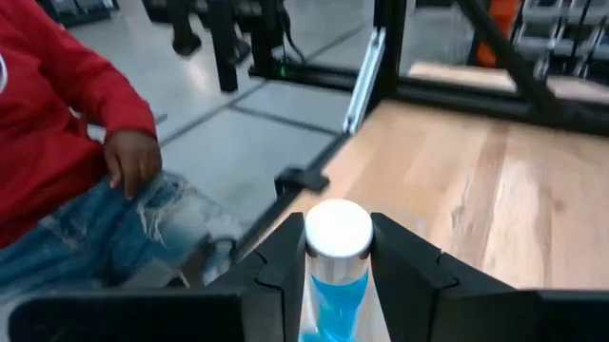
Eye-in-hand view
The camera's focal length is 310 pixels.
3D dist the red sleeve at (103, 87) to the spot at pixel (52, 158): 6.0 inches.
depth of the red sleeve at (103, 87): 21.9 inches.
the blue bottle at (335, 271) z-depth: 3.7 inches.
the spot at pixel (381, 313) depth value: 9.0 inches.
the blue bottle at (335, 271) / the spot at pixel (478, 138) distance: 14.8 inches.
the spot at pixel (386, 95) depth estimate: 19.2 inches.
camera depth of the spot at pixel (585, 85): 18.1 inches.
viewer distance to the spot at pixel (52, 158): 19.2 inches.
